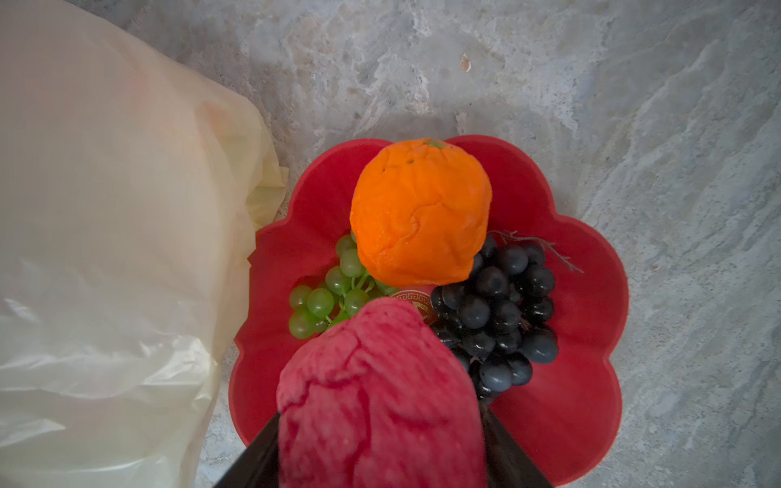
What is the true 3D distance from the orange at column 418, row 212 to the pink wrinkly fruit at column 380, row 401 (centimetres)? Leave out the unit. 7.3
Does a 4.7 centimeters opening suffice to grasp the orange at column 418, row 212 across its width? No.
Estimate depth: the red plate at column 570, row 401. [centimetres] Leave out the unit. 18.2
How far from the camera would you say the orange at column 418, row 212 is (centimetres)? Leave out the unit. 11.7
